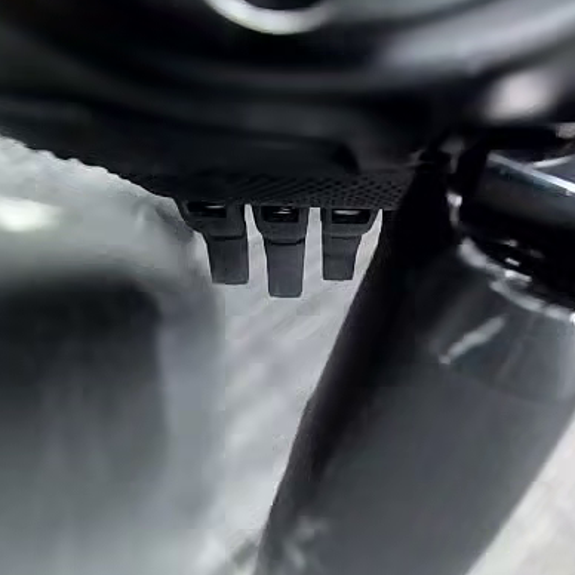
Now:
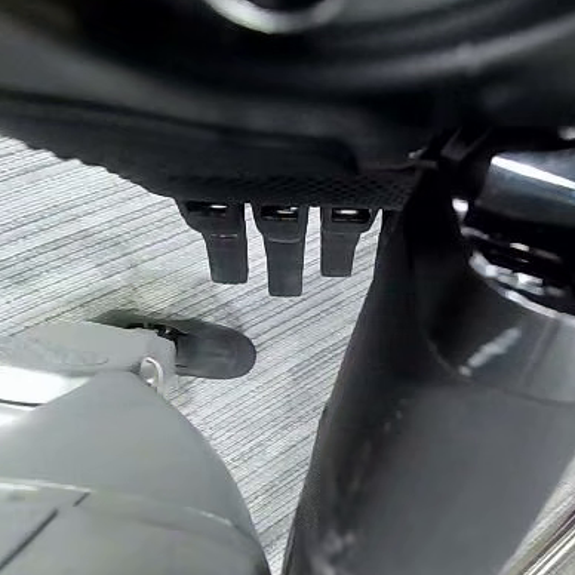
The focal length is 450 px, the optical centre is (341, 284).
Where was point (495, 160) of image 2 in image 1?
moved
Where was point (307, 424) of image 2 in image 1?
[244, 316]
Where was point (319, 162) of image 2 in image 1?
on the gripper
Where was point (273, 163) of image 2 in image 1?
on the gripper
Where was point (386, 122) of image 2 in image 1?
on the gripper
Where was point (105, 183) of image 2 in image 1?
out of view
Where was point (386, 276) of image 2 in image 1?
on the gripper
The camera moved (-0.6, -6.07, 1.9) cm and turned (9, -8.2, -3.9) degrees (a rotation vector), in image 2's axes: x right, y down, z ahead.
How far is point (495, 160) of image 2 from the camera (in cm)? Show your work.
Same point in image 1: it moved, so can't triangulate
Depth by eye ≈ 6.5 cm
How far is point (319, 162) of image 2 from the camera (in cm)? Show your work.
Same point in image 1: it moves with the camera, so can't triangulate
Depth by eye ≈ 7.3 cm
